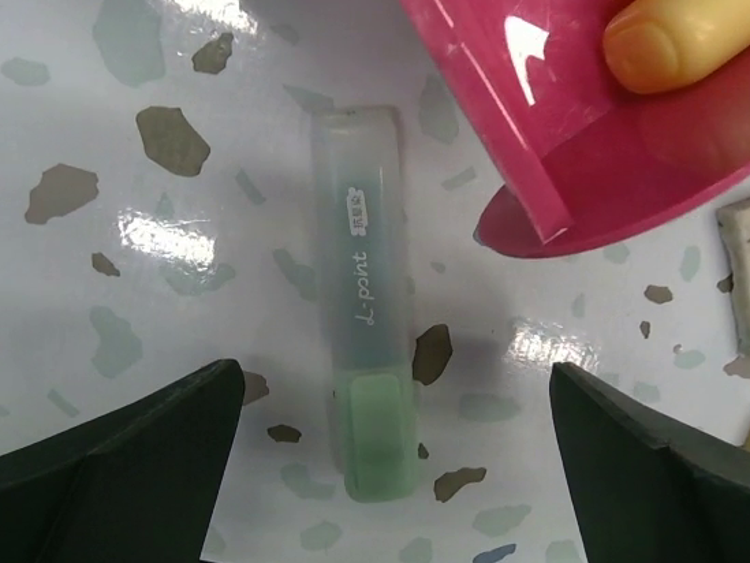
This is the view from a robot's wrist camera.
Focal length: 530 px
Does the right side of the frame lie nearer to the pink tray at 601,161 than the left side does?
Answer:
yes
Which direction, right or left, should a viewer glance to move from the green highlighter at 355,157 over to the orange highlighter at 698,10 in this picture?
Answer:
right
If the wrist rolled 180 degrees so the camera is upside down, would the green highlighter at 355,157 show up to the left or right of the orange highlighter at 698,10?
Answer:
right
